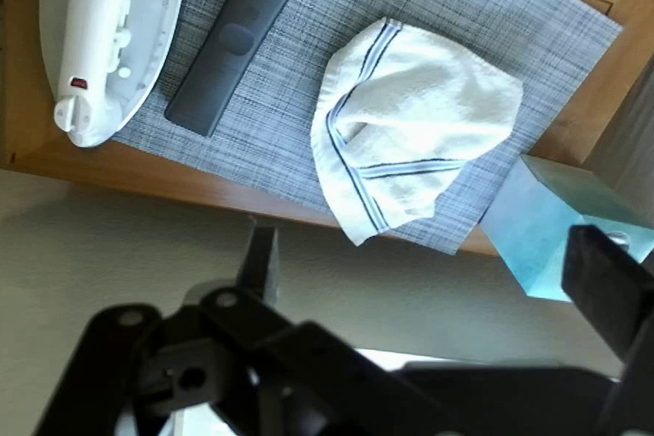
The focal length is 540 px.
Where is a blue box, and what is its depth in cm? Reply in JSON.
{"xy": [554, 196], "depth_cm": 57.3}
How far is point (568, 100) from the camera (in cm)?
62.1
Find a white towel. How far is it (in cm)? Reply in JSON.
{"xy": [417, 105], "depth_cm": 55.8}
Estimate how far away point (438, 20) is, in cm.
54.4
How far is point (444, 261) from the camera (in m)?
0.805
